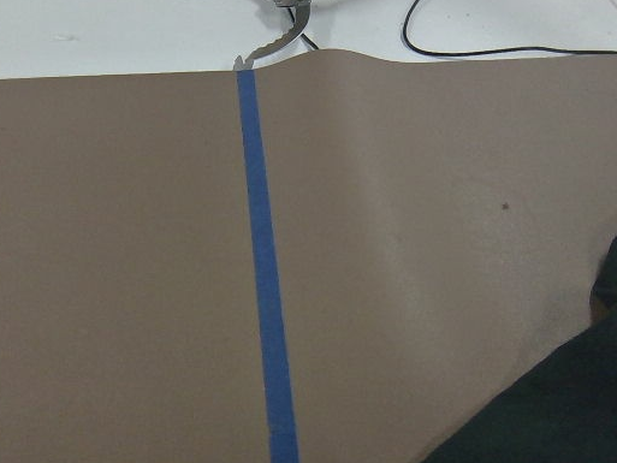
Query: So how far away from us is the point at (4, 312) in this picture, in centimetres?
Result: 22.8
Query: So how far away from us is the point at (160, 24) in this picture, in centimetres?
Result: 53.4
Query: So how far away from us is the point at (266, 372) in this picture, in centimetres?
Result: 21.7
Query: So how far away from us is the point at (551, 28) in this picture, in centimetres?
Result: 57.2
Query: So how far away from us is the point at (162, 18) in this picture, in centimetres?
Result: 54.1
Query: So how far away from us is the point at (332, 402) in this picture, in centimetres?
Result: 21.1
